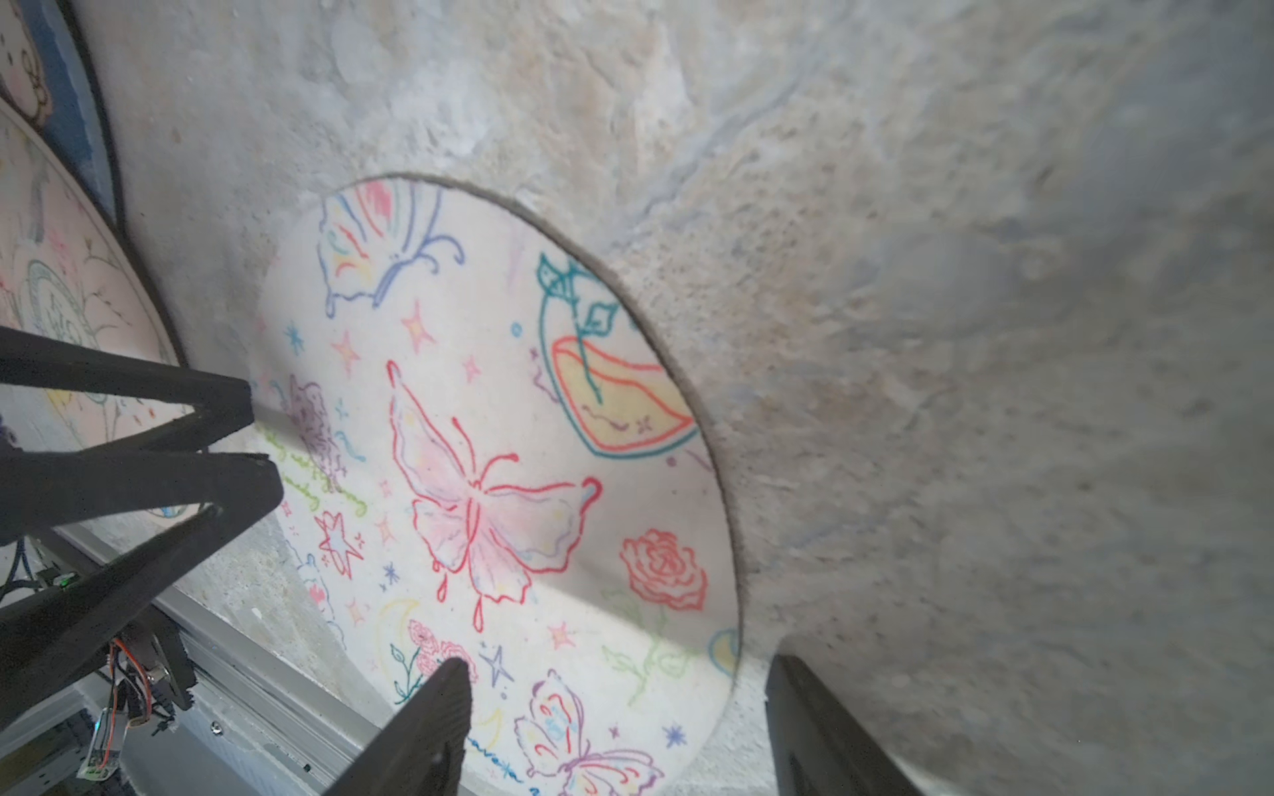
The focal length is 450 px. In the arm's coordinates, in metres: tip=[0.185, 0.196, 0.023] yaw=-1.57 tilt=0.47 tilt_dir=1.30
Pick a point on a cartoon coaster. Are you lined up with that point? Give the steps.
Cartoon coaster: pixel (501, 512)
Spot straight below the gripper: (649, 623)
Gap right in the image ≈ -0.042 m
Gap up in the image ≈ 0.017 m
Image right, in the arm's axes = (cos(yaw), sin(yaw)) = (cos(-1.57), sin(-1.57)) = (0.001, -1.000)
Image up, in the arm's axes = (-sin(yaw), cos(yaw)) = (1.000, 0.001)
Move = gap right × image right + gap up × image up = -0.042 × (0.001, -1.000) + 0.017 × (1.000, 0.001) = (0.017, 0.042) m
Goal = tip + move = (0.185, 0.196) + (0.017, 0.042) = (0.202, 0.238) m
Distance to move = √(0.017² + 0.042²) = 0.045 m
Lined up (within 0.02 m)? 0.045 ≥ 0.02, so no
